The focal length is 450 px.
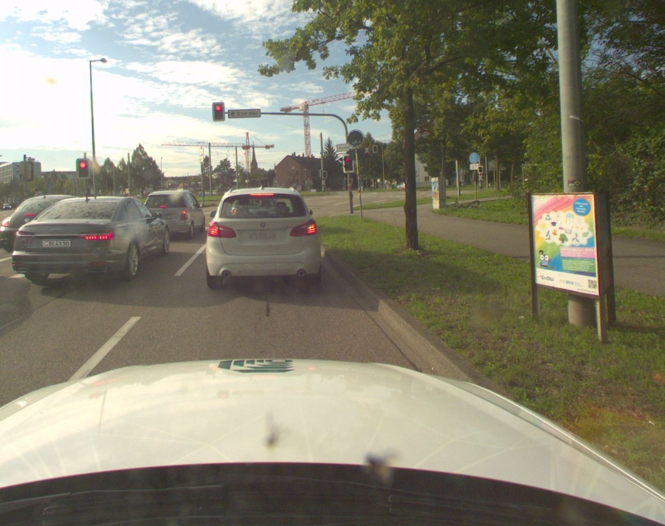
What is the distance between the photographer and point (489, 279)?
6.83 m

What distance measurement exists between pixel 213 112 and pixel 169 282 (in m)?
17.2

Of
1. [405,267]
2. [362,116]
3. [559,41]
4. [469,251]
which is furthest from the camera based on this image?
[362,116]

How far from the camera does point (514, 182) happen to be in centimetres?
1888

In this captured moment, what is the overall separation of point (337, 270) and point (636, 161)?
6.98 metres

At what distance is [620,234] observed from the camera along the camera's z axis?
10746mm

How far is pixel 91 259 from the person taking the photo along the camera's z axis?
6535mm

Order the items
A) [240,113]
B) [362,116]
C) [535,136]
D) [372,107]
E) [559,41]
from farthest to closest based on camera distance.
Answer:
[240,113], [535,136], [362,116], [372,107], [559,41]

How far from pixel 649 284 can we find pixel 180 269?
7034 millimetres

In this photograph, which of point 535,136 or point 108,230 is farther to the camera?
point 535,136

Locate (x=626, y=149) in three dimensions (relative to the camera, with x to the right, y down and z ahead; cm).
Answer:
(622, -250, 1093)

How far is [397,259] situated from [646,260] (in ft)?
11.7

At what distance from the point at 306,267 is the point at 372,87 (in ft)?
16.6

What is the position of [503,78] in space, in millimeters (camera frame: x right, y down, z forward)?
(3317, -3626, 9297)

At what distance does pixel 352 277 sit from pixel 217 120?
17702 mm

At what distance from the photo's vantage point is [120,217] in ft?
23.7

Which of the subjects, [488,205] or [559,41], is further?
[488,205]

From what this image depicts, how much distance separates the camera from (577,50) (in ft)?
14.5

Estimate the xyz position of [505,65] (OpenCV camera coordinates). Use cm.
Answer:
(294, -340, 814)

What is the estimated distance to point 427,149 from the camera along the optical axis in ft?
109

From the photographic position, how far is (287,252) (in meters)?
6.64

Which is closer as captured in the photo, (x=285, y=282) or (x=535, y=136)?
(x=285, y=282)

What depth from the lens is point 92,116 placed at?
24.4 m
